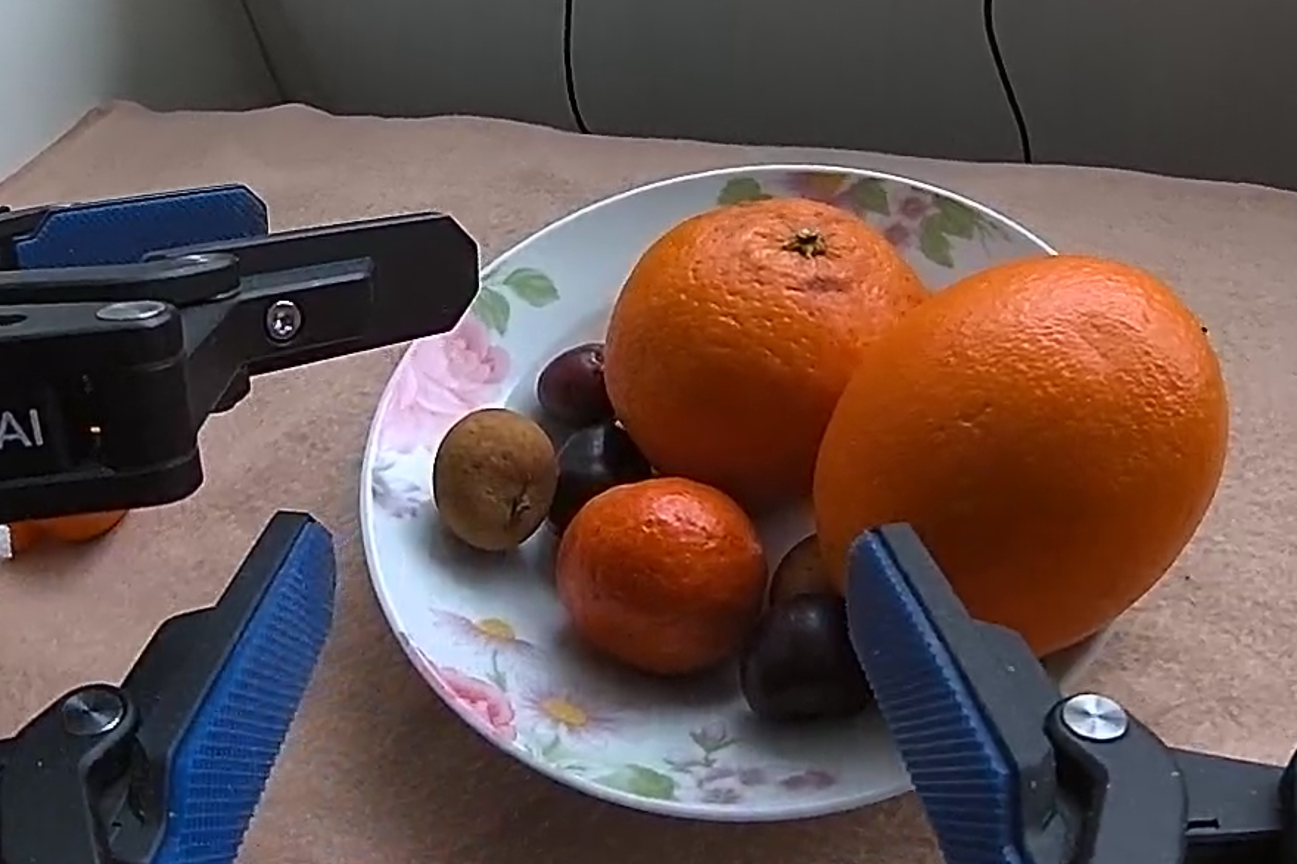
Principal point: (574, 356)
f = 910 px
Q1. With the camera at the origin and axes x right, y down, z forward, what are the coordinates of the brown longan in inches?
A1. (-0.7, 1.4, 7.3)

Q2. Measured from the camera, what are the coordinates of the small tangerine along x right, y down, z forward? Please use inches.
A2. (0.6, 2.0, 6.3)

